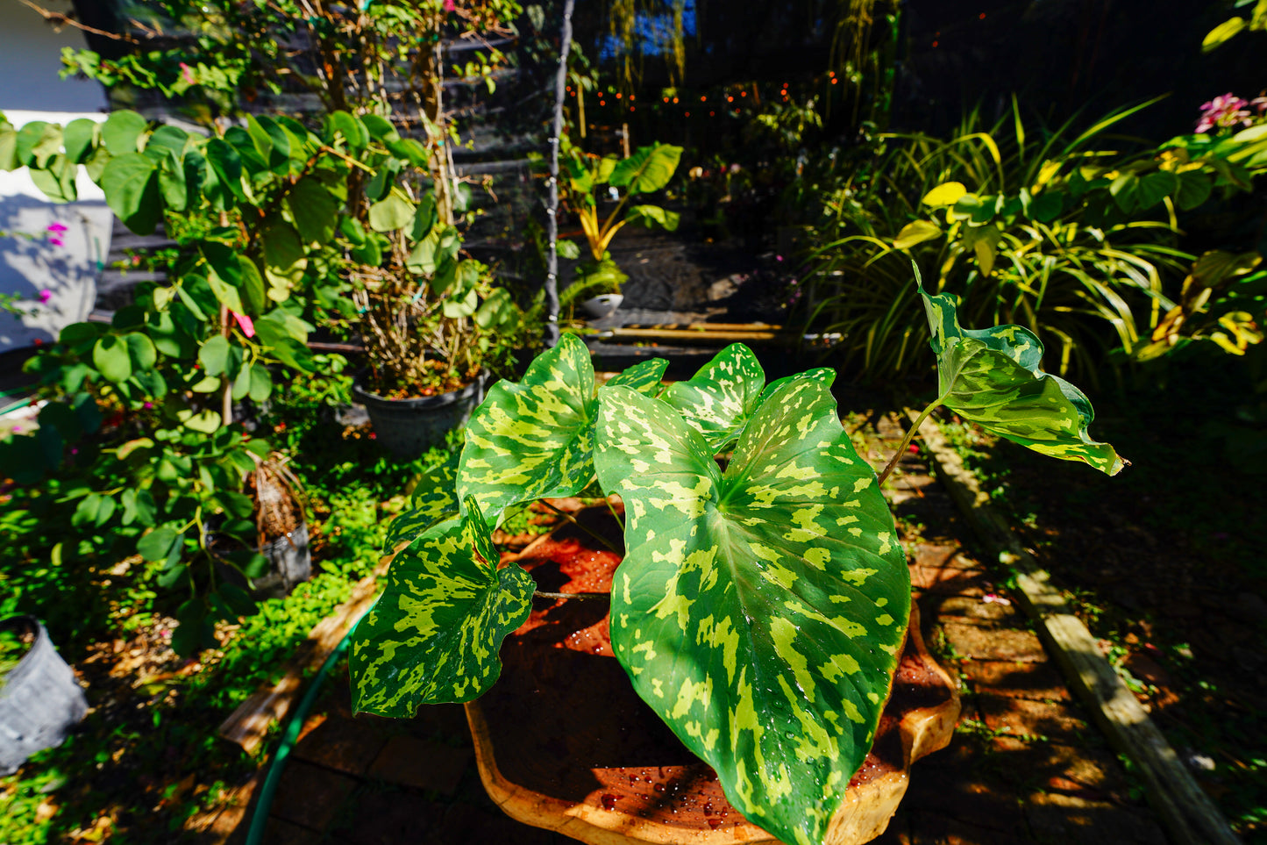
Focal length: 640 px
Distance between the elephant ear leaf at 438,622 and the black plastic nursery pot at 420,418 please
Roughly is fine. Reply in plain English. Measured in 3D, the distance from the elephant ear leaf at 438,622 to the black plastic nursery pot at 420,418 is 97 centimeters.
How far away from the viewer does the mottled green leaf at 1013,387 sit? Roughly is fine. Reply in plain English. The mottled green leaf at 1013,387 is at a depth of 51 centimeters.
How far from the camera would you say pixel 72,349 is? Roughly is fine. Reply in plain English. Pixel 72,349 has a depth from the camera of 83 centimeters.
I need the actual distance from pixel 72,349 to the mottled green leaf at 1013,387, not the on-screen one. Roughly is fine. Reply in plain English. The distance separating pixel 72,349 and the mottled green leaf at 1013,387 is roughly 108 centimeters.
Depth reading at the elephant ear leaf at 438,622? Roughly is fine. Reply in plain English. The range from the camera to the elephant ear leaf at 438,622 is 58 centimeters.
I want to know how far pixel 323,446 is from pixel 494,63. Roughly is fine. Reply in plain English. distance from pixel 323,446 to pixel 494,63 is roughly 110 centimeters
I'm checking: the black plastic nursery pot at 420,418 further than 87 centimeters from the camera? Yes.
